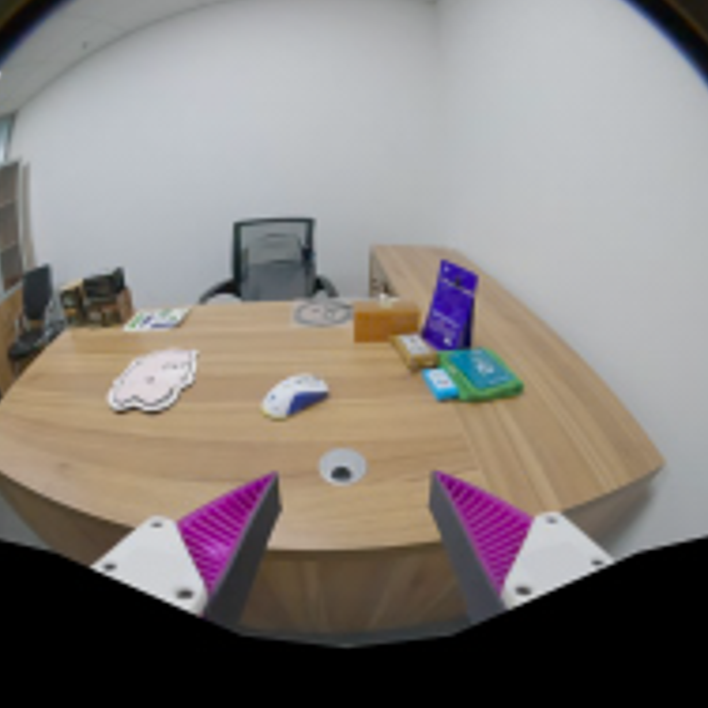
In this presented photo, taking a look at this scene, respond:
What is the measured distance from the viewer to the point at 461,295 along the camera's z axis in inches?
26.51

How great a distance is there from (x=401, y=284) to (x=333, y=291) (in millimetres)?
429

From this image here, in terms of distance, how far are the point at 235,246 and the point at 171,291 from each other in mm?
808

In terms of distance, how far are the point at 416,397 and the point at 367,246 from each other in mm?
1577

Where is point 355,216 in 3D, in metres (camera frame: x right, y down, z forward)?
(0.014, -0.834, 1.884)

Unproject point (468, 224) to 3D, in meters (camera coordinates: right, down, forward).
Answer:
(0.583, -0.653, 1.504)

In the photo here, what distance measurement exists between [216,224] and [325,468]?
1899 mm

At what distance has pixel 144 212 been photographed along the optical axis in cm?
172.4

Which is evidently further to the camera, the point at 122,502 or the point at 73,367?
the point at 73,367

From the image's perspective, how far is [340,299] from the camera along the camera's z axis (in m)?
0.993

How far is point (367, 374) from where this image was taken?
653 mm

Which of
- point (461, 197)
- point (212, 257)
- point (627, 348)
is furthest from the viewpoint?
point (212, 257)

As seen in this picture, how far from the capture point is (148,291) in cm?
200.8

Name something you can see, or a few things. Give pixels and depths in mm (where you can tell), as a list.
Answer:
- light-coloured mouse (295,397): 543 mm
- orange box (386,318): 744 mm
- teal book (480,374): 608 mm
- round cable grommet (340,468)
- purple box (450,303): 701 mm
- wooden table (152,465): 422 mm

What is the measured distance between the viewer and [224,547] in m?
0.090

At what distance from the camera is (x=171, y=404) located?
1.793 feet

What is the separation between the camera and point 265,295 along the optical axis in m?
1.480

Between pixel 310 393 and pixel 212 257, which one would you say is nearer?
pixel 310 393
